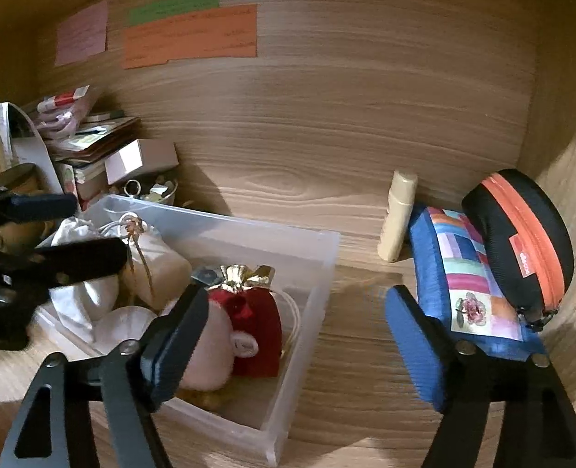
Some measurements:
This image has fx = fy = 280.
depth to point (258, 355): 7.1 inches
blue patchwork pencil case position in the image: (466, 275)
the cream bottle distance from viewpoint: 10.9 inches
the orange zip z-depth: 6.2 inches
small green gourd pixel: No small green gourd visible
